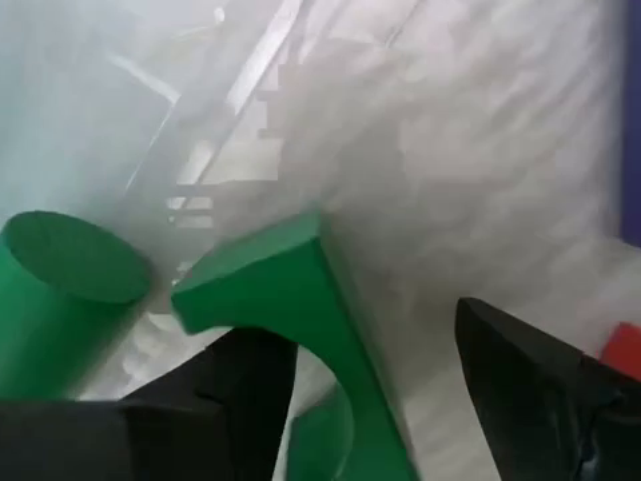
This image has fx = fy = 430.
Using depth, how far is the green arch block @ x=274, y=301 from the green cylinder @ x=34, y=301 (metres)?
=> I'd say 0.043m.
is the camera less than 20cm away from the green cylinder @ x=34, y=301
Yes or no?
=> yes
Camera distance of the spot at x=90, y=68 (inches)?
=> Its depth is about 3.7in.
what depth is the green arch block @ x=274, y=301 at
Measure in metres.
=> Roughly 0.081m from the viewpoint.
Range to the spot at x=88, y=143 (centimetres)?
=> 9.8cm.
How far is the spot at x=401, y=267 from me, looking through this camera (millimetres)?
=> About 105mm.
